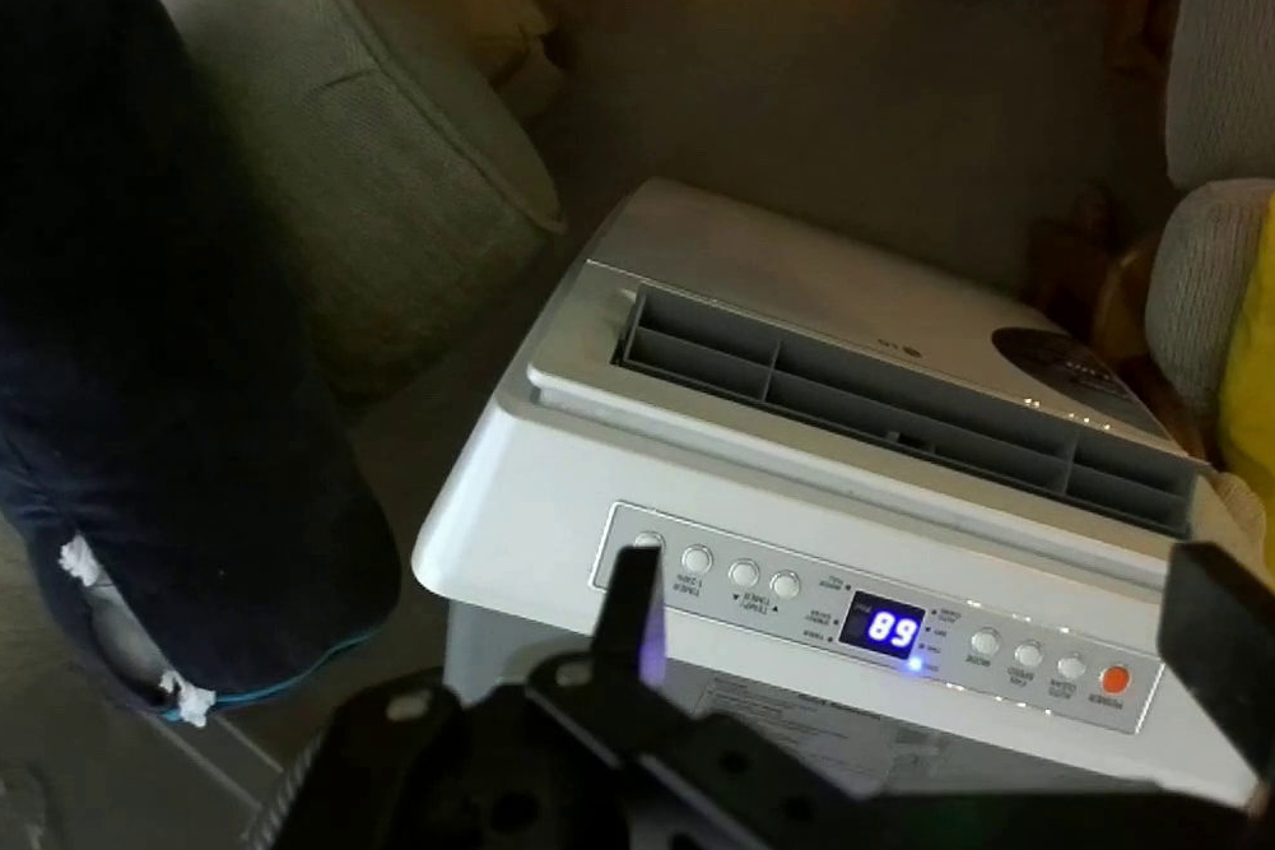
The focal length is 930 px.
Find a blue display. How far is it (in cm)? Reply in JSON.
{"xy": [882, 621], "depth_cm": 49.4}
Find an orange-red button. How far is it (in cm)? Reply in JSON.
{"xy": [1113, 678], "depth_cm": 50.9}
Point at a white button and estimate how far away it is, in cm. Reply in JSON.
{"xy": [694, 561], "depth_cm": 48.2}
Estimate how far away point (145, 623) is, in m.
0.48
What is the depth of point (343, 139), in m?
0.53
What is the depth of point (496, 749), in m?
0.11
